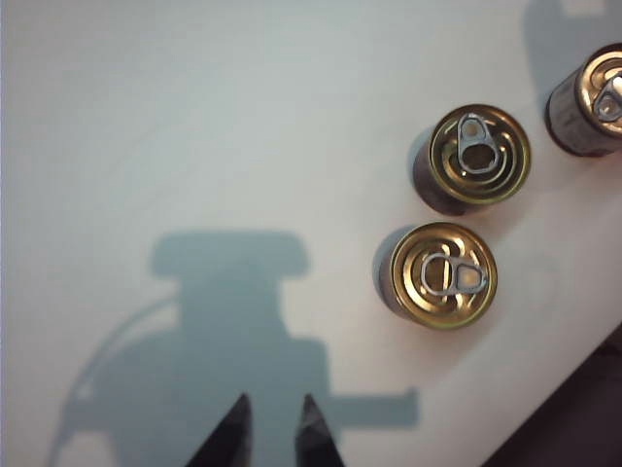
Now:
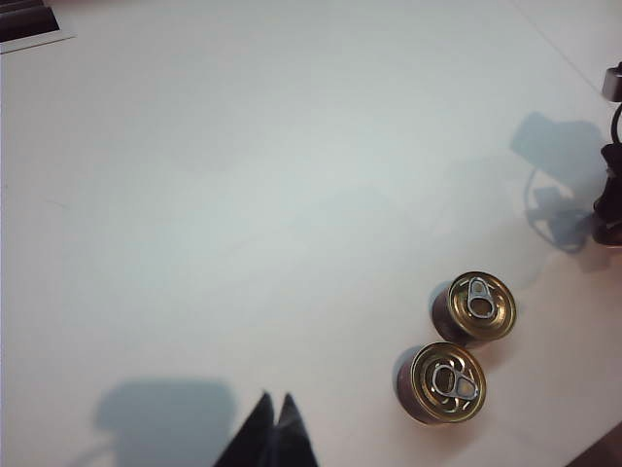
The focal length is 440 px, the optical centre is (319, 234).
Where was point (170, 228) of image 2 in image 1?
[26, 150]
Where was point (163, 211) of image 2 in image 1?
[10, 128]
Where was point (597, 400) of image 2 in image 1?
out of view
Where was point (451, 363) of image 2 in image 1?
[444, 248]
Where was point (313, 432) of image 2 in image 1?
[283, 367]
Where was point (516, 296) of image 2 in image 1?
[530, 122]
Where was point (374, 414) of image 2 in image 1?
[357, 328]
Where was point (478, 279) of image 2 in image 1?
[470, 116]
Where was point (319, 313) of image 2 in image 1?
[260, 217]
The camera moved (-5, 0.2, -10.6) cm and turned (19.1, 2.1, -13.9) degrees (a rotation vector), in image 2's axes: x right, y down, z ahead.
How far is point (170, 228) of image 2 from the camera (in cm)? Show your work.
Match in image 1: (26, 150)
Lens distortion: small
With the camera's turn undone = (26, 150) rotated by (-19.1, -2.1, 13.9) degrees = (24, 227)
Shift in x = 24 − 170 = -146 px
Pixels from centre = 24 − 319 = -295 px
Depth = (focal length × move right − pixels from centre × move ahead) / shift = (440 × (-5) − (-295) × (-10.6)) / (-146) = (-2200 − 3127) / (-146) = -5327 / (-146) = 36.5 cm
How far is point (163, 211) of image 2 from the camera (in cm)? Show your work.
Match in image 1: (10, 128)
Lens distortion: small
With the camera's turn undone = (10, 128) rotated by (-19.1, -2.1, 13.9) degrees = (18, 204)
Shift in x = 18 − 163 = -145 px
Pixels from centre = 18 − 319 = -301 px
Depth = (focal length × move right − pixels from centre × move ahead) / shift = (440 × (-5) − (-301) × (-10.6)) / (-145) = (-2200 − 3190.6) / (-145) = -5390.6 / (-145) = 37.2 cm
